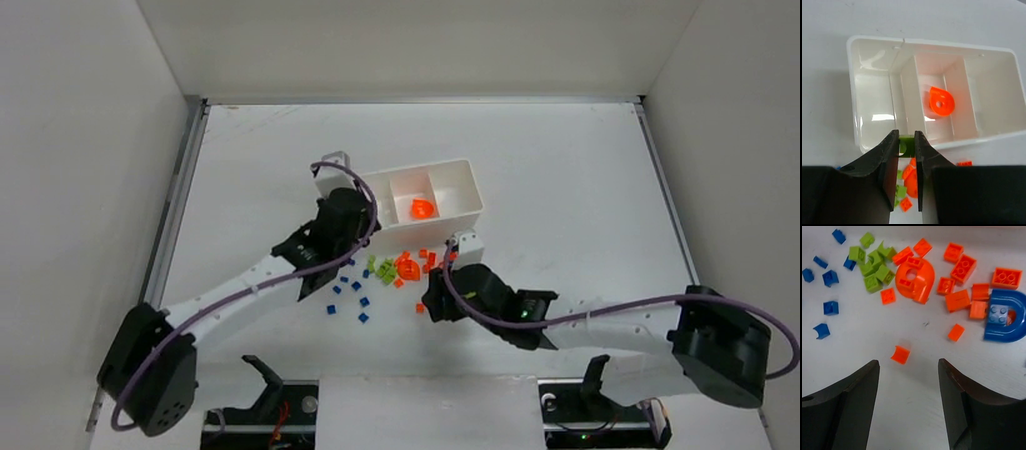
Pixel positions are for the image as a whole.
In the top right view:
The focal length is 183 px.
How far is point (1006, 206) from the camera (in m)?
0.03
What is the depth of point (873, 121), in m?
0.29
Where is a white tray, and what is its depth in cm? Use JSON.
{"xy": [1021, 100], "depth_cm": 29.6}
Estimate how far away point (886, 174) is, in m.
0.08
